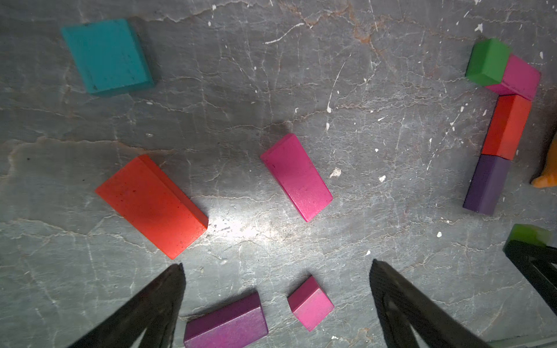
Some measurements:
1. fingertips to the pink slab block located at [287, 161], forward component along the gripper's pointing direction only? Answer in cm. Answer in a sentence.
The gripper's remaining advance to be level with the pink slab block located at [287, 161] is 6.4 cm.
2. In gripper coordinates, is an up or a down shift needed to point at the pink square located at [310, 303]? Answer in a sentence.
To aim directly at the pink square located at [310, 303], the end effector must shift, in its own frame, down.
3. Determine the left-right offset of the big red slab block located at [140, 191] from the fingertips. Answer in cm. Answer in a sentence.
Lining my fingers up with the big red slab block located at [140, 191] takes a sideways move of 8.2 cm left.
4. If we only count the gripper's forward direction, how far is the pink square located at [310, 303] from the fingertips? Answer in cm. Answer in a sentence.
Projected onto the approach axis, the distance from the fingertips to the pink square located at [310, 303] comes to 3.7 cm.
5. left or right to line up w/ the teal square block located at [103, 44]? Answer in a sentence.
To line up with the teal square block located at [103, 44], the gripper must shift left.
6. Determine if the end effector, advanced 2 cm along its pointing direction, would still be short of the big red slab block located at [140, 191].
Yes
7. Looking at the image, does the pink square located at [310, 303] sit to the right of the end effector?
Yes
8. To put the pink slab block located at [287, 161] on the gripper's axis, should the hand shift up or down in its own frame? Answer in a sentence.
In the tool frame, the vertical direction toward the pink slab block located at [287, 161] is up.
